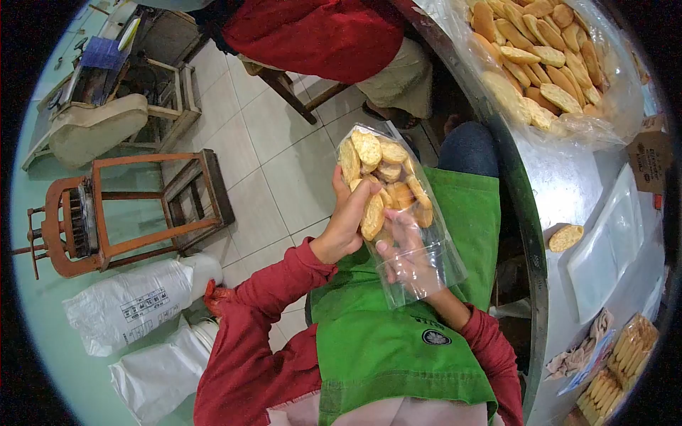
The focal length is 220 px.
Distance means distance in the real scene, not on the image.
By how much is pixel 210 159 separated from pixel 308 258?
1163 mm

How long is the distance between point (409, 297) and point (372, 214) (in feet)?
0.413

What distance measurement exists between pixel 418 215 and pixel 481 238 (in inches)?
4.67

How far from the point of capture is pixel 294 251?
292 mm

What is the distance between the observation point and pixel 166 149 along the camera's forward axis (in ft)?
3.863

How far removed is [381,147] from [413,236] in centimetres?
15.2

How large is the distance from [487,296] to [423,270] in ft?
0.645

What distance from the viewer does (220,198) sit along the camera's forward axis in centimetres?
108.4

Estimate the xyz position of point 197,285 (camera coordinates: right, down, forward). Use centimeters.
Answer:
(-85.2, 39.6, 99.8)

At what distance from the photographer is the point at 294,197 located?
1.068 metres

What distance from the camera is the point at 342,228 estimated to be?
0.277m

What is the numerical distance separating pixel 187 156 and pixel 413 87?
1.245 m

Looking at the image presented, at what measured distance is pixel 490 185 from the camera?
0.909 feet

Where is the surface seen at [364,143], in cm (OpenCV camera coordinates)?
(3.0, -11.6, 33.5)

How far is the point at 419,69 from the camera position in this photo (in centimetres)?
42.0

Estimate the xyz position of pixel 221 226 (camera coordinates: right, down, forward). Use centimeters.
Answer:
(-69.4, 5.6, 107.7)

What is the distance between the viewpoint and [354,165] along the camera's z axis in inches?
13.44

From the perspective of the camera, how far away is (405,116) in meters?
0.865
